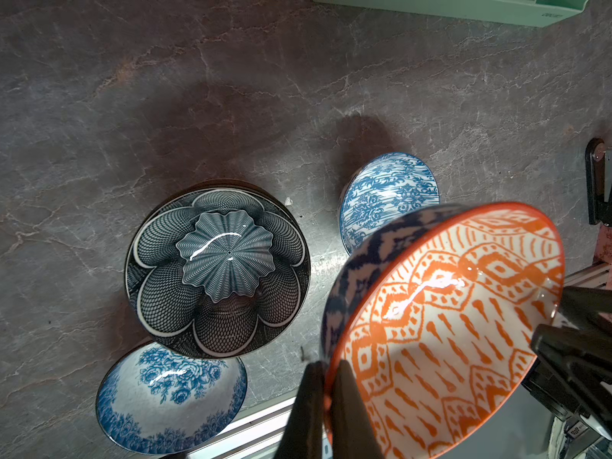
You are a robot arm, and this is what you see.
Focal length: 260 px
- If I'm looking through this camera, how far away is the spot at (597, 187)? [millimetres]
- 405 millimetres
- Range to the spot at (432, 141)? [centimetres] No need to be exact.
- 31 centimetres
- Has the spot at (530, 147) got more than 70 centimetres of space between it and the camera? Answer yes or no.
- no
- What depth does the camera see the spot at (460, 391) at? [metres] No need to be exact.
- 0.13 metres
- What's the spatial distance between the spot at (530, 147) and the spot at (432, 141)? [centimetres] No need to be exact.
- 18 centimetres
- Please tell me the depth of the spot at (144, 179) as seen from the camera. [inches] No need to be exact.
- 10 inches
